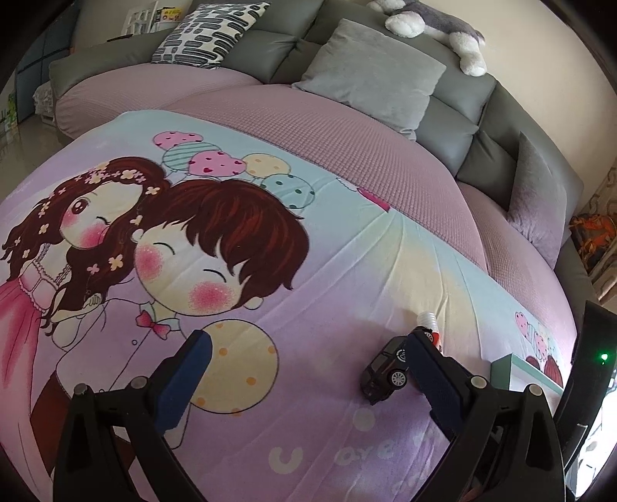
pixel (308, 419) camera depth ... 12.7 centimeters.
sensor-to-pixel (295, 141) distance ... 34.7 centimeters.
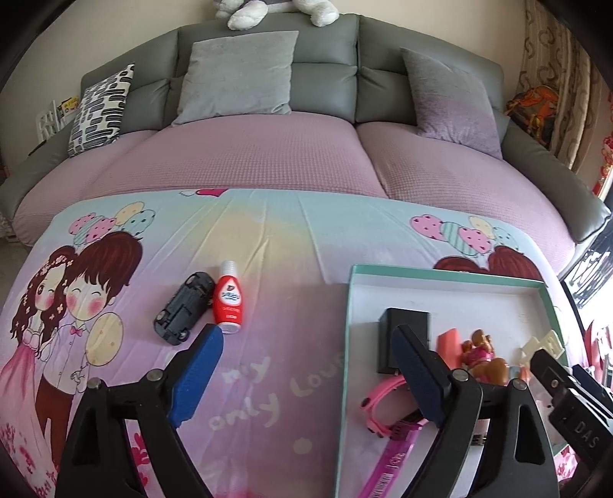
pixel (472, 106) camera depth ... 53.8 centimeters.
sensor-to-pixel (203, 79) distance ... 54.0 centimeters.
